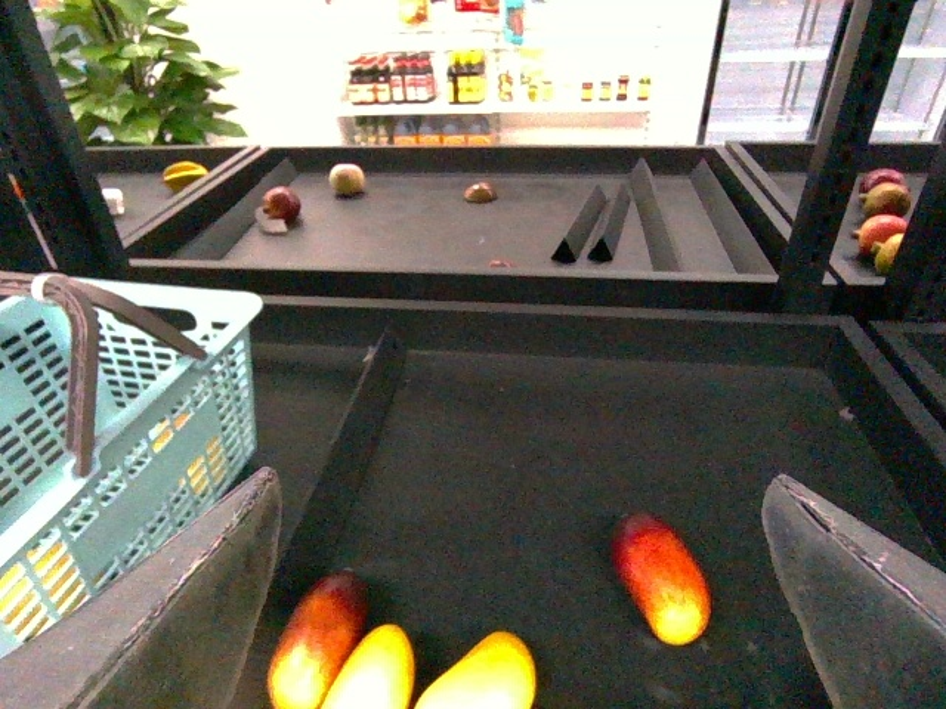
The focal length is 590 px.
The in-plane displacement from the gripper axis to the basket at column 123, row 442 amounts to 25.8 cm left and 18.8 cm down.
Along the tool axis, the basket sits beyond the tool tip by 25.5 cm.
